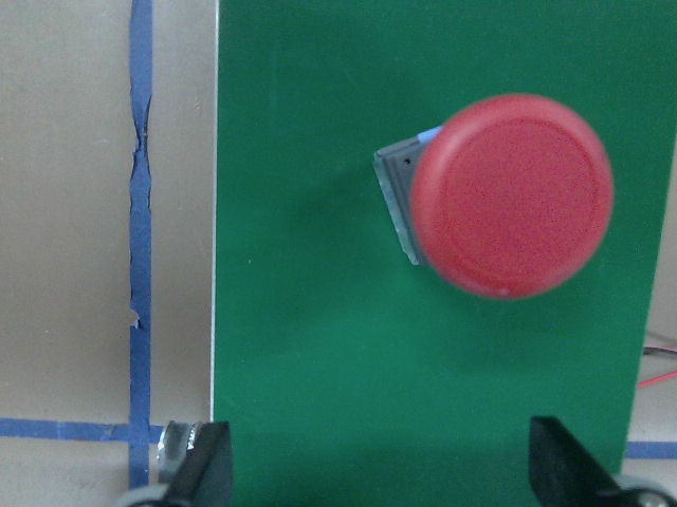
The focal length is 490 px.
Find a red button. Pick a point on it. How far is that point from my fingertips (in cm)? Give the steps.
Where the fingertips would meet: at (376, 430), depth ≈ 16.0 cm
Red button: at (513, 187), depth ≈ 11.8 cm
Forward = object depth − fingertip depth = 11.8 − 16.0 = -4.2 cm
Right of the fingertips ≈ 3.0 cm
Down from the fingertips ≈ -7.4 cm
Distance = √(forward² + right² + down²) = √((-4.2)² + 3.0² + (-7.4)²) = 9.0 cm
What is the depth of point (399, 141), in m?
0.157
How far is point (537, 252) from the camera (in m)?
0.121
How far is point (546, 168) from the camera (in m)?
0.118
